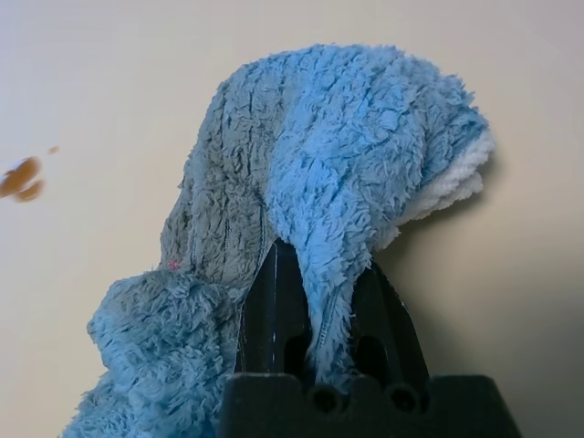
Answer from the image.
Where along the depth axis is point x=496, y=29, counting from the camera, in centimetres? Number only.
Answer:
16.2
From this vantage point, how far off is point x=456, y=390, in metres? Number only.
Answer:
0.059
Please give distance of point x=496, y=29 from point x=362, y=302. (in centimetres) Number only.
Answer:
15.3
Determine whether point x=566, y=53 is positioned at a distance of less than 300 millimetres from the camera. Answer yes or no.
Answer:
yes
